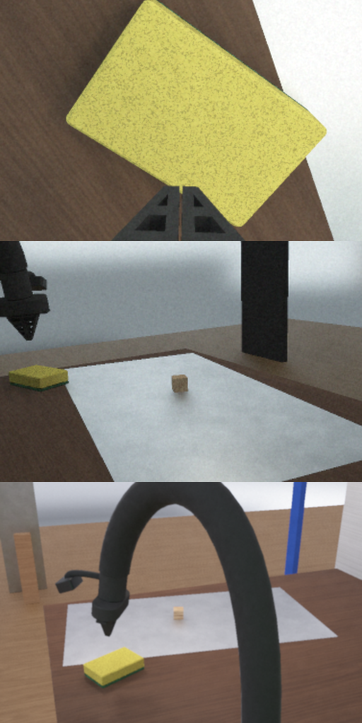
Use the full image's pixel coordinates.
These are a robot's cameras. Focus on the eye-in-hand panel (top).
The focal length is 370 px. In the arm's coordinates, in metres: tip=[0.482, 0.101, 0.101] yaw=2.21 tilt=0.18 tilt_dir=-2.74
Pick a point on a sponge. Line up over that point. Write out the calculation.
Sponge: at (194, 114)
Spot straight below the gripper: (176, 118)
Error right in the image ≈ 0.009 m
Error up in the image ≈ 0.002 m
Image right, in the arm's axes = (cos(yaw), sin(yaw)) = (cos(2.21), sin(2.21)) = (-0.597, 0.803)
Image up, in the arm's axes = (-sin(yaw), cos(yaw)) = (-0.803, -0.597)
Move = error right × image right + error up × image up = 0.009 × (-0.597, 0.803) + 0.002 × (-0.803, -0.597) = (-0.007, 0.006) m
Goal = tip + move = (0.482, 0.101) + (-0.007, 0.006) = (0.475, 0.107) m
Length of the move = √((-0.007)² + 0.006²) = 0.009 m
Already lined up (within 0.02 m)? 0.009 < 0.02, so yes
